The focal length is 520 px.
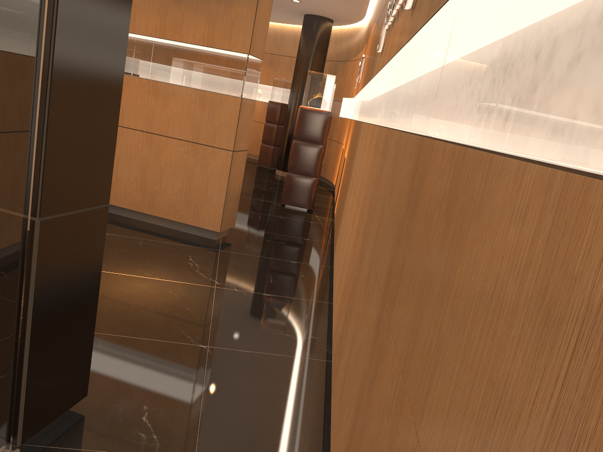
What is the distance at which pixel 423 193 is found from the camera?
132cm

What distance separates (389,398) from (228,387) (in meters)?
1.64

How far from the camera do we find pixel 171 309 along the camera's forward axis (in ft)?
11.5

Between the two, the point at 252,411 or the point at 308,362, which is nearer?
the point at 252,411

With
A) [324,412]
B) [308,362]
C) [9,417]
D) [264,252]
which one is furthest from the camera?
[264,252]

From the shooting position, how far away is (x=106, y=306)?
11.0ft

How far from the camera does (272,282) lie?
4.43 metres

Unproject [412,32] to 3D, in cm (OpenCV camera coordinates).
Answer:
(49, -85, 230)

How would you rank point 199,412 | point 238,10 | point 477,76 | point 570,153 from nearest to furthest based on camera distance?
point 570,153
point 477,76
point 199,412
point 238,10

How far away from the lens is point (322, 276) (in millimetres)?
4844

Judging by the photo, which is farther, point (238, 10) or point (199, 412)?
point (238, 10)

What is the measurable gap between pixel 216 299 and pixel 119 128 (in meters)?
2.50

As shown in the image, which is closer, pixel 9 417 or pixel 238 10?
pixel 9 417

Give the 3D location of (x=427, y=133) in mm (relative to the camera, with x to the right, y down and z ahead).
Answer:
(355, -262, 1473)

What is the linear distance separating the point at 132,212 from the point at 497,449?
535 cm

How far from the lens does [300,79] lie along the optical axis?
1073cm

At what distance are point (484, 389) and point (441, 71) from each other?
102 cm

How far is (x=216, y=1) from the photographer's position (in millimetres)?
4880

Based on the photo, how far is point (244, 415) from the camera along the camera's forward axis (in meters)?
2.50

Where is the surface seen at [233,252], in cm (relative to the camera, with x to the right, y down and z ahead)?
(-66, 25, 506)

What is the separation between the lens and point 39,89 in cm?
165

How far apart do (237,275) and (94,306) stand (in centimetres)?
225

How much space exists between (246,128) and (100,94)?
3.40 meters
